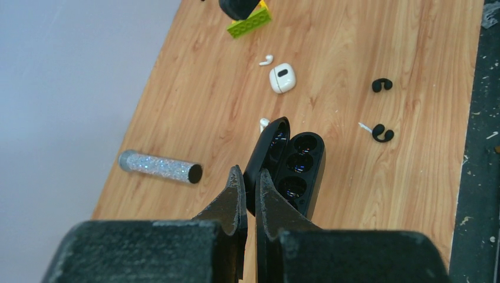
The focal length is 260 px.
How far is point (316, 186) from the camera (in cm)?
14.9
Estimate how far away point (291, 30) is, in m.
0.496
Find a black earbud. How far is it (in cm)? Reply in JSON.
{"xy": [377, 82], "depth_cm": 36.8}
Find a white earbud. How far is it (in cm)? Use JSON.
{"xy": [269, 57], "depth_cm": 49.2}
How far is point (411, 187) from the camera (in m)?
0.312
